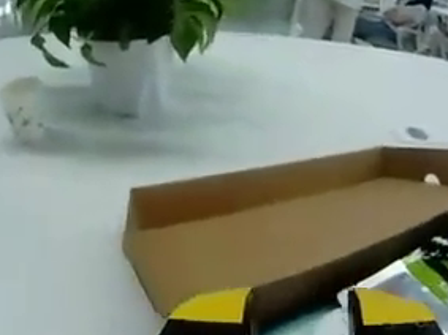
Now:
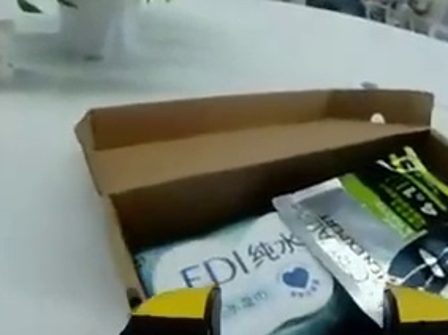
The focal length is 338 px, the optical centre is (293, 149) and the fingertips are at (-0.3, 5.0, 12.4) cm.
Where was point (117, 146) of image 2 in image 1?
[164, 224]
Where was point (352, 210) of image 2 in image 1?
[416, 296]
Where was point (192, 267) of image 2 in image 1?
out of view
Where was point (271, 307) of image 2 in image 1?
out of view
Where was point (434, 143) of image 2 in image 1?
out of view
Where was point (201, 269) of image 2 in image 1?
out of view
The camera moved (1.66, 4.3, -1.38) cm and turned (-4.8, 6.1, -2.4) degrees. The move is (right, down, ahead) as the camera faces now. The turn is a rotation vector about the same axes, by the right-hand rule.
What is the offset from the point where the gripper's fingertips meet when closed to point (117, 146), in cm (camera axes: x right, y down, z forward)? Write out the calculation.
Same point in image 1: (164, 224)
Lens distortion: too large to triangulate
Depth by eye ≈ 29.0 cm
Right of the camera ≈ -16.7 cm
Down from the camera ≈ -0.3 cm
Offset = (right, down, depth) − fingertips = (-16.7, -0.3, 29.0) − (-0.3, 5.0, 12.4) = (-16.4, -5.3, 16.6) cm
Would closing now pinch that exact spot? no
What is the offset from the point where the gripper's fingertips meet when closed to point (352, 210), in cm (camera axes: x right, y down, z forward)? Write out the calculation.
Same point in image 1: (416, 296)
Lens distortion: too large to triangulate
Depth by eye ≈ 23.2 cm
Right of the camera ≈ 4.1 cm
Down from the camera ≈ 4.4 cm
Offset = (right, down, depth) − fingertips = (4.1, 4.4, 23.2) − (-0.3, 5.0, 12.4) = (4.4, -0.6, 10.8) cm
Would closing now pinch that exact spot? no
